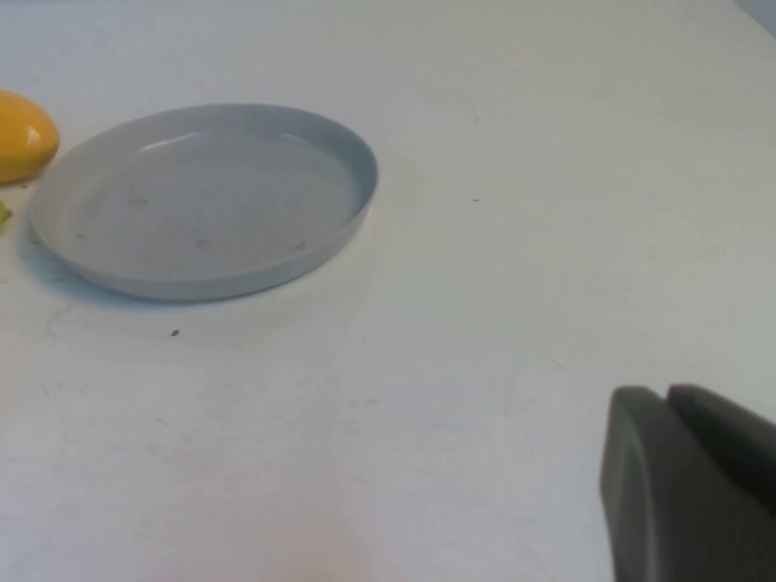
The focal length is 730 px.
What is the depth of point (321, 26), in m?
0.650
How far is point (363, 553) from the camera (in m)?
0.256
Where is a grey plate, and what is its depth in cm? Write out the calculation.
Location: (207, 206)
Edges: (28, 219), (375, 187)
Span in the image = √((375 − 28)² + (219 − 187)²) = 348 px
True span ≈ 18.9 cm
Distance from the camera = focal length × true span / span in the image = 730 × 18.9 / 348 = 39.6 cm
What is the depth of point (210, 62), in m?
0.588
